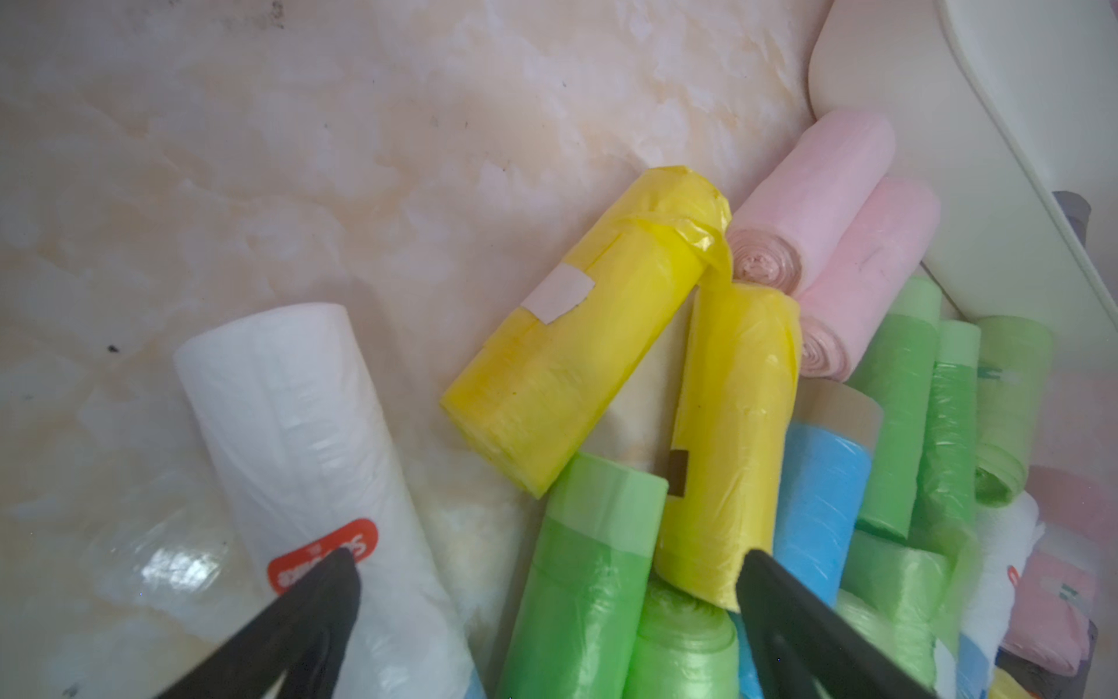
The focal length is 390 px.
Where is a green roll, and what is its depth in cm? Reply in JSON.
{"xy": [572, 642], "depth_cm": 12.7}
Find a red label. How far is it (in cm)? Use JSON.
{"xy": [358, 535], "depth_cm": 10.4}
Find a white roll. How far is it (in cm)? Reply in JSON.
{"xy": [273, 374], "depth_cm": 10.0}
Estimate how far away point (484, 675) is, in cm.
15.3
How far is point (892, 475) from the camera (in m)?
0.205
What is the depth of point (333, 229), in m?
0.146
